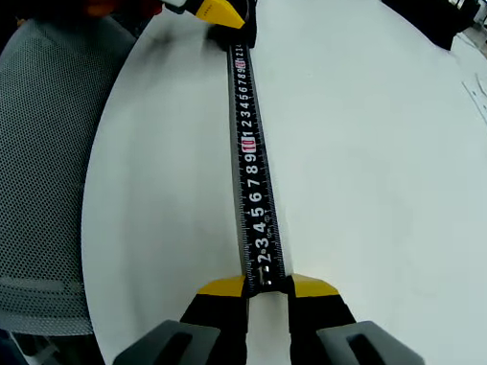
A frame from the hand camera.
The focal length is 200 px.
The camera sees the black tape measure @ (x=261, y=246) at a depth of 4.7 in.
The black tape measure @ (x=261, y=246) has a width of 0.9 in.
